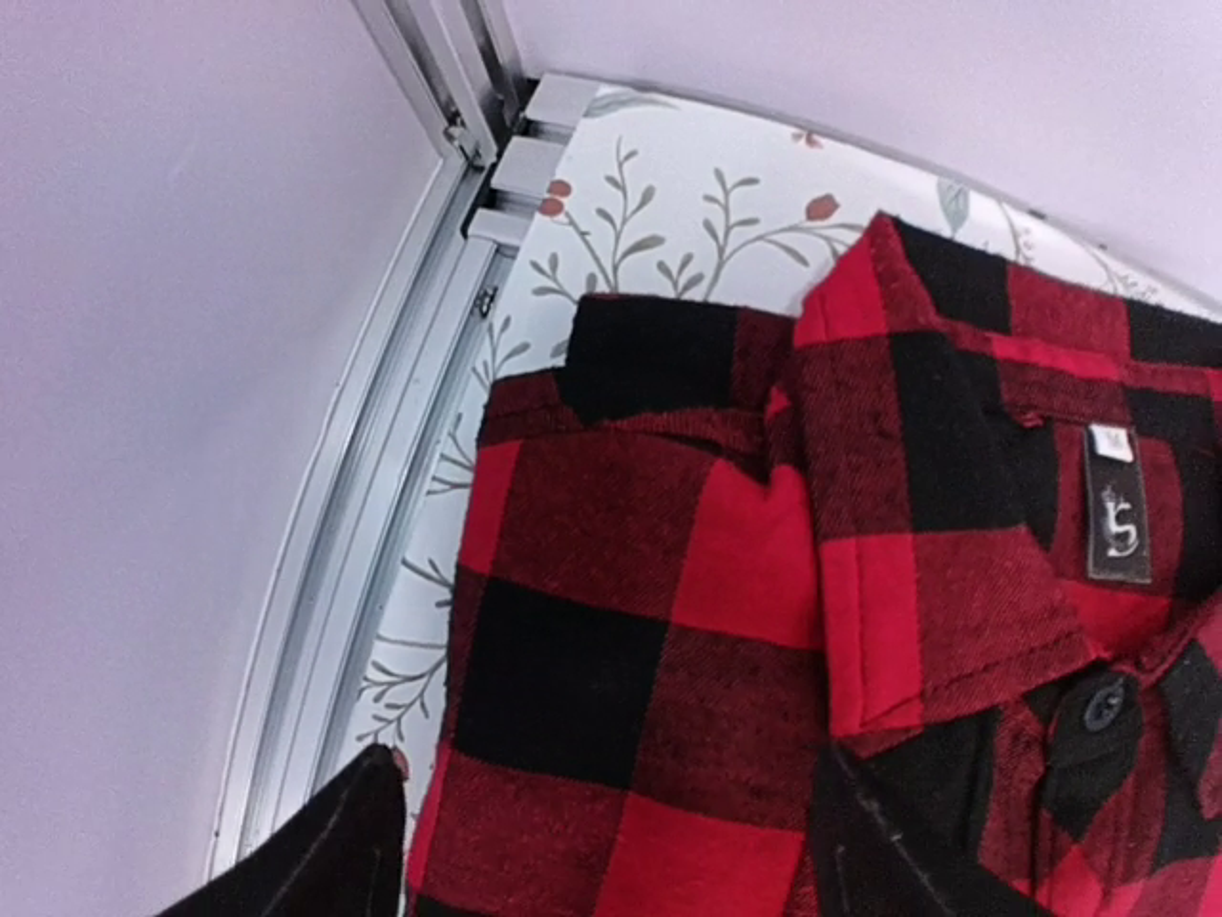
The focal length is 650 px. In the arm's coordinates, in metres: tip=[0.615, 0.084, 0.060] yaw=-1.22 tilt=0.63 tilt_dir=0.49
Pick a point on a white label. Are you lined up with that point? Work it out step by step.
White label: pixel (1110, 440)
Going straight down, the gripper lands at: (621, 738)
Offset right in the picture ~ 0.114 m
Offset up in the picture ~ 0.057 m
Picture right, in the arm's axes = (cos(yaw), sin(yaw)) = (cos(-1.22), sin(-1.22)) = (0.344, -0.939)
Picture up, in the arm's axes = (-sin(yaw), cos(yaw)) = (0.939, 0.344)
Move = offset right * picture right + offset up * picture up = 0.114 * (0.344, -0.939) + 0.057 * (0.939, 0.344) = (0.093, -0.087) m
New position = tip + move = (0.615, 0.084) + (0.093, -0.087) = (0.708, -0.003) m
Length of the move = sqrt(0.093**2 + (-0.087)**2) = 0.127 m
Lined up (within 0.02 m)? 0.127 >= 0.02, so no
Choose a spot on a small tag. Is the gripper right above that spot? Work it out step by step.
Small tag: pixel (1117, 553)
Going straight down, the gripper lands at: (621, 738)
Offset right in the picture ~ 0.108 m
Offset up in the picture ~ 0.032 m
Picture right, in the arm's axes = (cos(yaw), sin(yaw)) = (cos(-1.22), sin(-1.22)) = (0.344, -0.939)
Picture up, in the arm's axes = (-sin(yaw), cos(yaw)) = (0.939, 0.344)
Move = offset right * picture right + offset up * picture up = 0.108 * (0.344, -0.939) + 0.032 * (0.939, 0.344) = (0.067, -0.090) m
New position = tip + move = (0.615, 0.084) + (0.067, -0.090) = (0.682, -0.006) m
Length of the move = sqrt(0.067**2 + (-0.090)**2) = 0.112 m
Lined up (within 0.02 m)? 0.112 >= 0.02, so no
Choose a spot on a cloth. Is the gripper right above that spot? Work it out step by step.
Cloth: pixel (774, 549)
Going straight down, the gripper lands at: (621, 738)
Offset right in the picture ~ 0.030 m
Offset up in the picture ~ 0.037 m
Picture right, in the arm's axes = (cos(yaw), sin(yaw)) = (cos(-1.22), sin(-1.22)) = (0.344, -0.939)
Picture up, in the arm's axes = (-sin(yaw), cos(yaw)) = (0.939, 0.344)
Move = offset right * picture right + offset up * picture up = 0.030 * (0.344, -0.939) + 0.037 * (0.939, 0.344) = (0.045, -0.015) m
New position = tip + move = (0.615, 0.084) + (0.045, -0.015) = (0.660, 0.069) m
Length of the move = sqrt(0.045**2 + (-0.015)**2) = 0.047 m
Lined up (within 0.02 m)? 0.047 >= 0.02, so no
